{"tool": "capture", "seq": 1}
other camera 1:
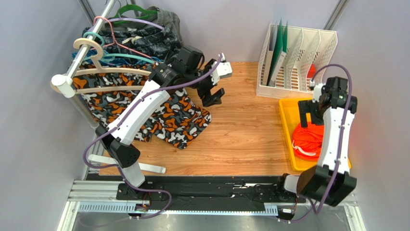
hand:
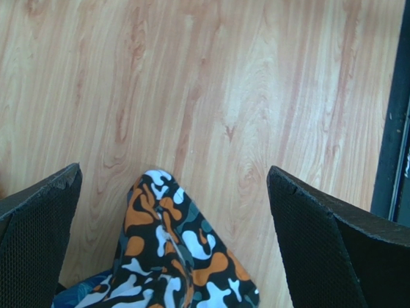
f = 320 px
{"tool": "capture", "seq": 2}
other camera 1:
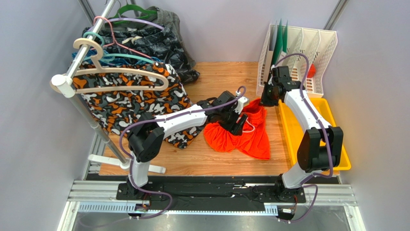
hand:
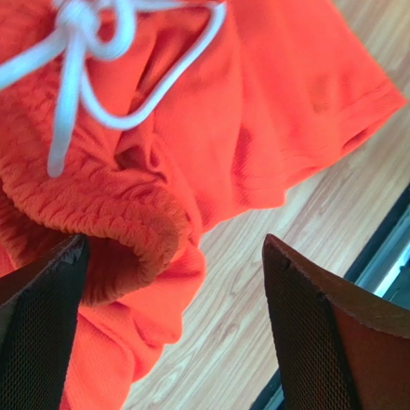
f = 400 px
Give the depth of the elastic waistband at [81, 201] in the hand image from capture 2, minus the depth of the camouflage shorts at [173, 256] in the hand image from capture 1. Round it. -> -17cm.
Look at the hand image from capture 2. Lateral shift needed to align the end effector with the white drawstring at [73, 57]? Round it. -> 3cm left.
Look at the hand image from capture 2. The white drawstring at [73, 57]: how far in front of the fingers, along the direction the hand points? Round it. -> 3cm.
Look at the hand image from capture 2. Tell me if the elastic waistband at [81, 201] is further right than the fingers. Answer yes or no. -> No.
